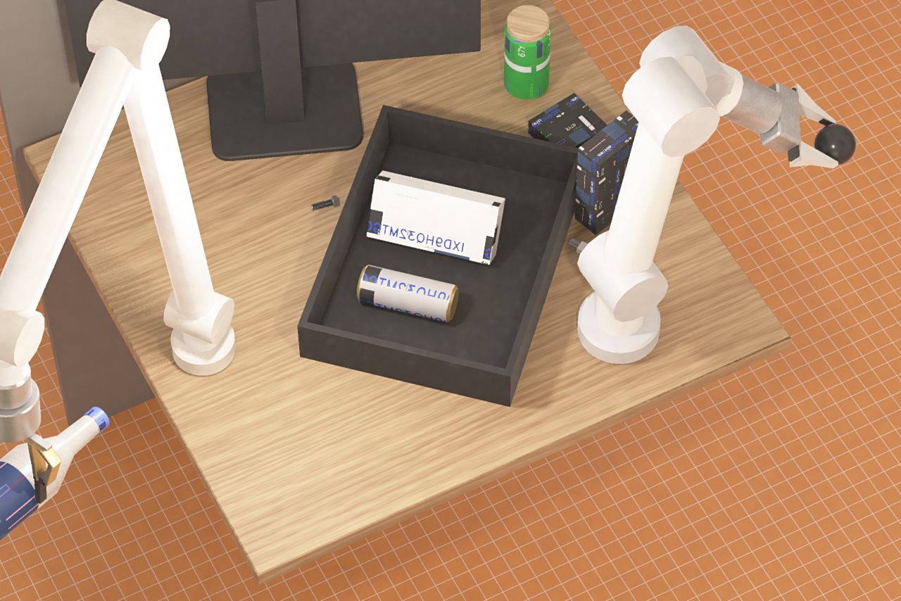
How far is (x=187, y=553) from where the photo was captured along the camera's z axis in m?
4.677

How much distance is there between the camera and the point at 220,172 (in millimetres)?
4127

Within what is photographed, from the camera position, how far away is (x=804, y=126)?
518.0cm

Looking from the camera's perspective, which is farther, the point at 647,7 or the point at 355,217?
the point at 647,7

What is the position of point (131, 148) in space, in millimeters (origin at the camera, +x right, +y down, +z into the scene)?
(-463, -220, 4153)

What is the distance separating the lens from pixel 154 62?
3.317m

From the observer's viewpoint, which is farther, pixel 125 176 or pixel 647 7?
pixel 647 7

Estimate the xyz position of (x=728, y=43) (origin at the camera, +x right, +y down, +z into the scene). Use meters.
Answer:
(0.513, -0.474, 5.293)

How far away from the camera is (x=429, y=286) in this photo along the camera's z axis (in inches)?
155.18

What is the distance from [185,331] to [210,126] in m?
0.422

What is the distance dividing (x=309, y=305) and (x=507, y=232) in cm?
33.1

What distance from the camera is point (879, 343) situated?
16.101ft

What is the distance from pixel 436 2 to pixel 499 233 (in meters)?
0.337

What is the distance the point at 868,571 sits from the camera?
4651mm

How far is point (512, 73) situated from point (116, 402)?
3.433 ft

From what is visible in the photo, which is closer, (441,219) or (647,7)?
(441,219)

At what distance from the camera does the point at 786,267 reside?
5001 mm
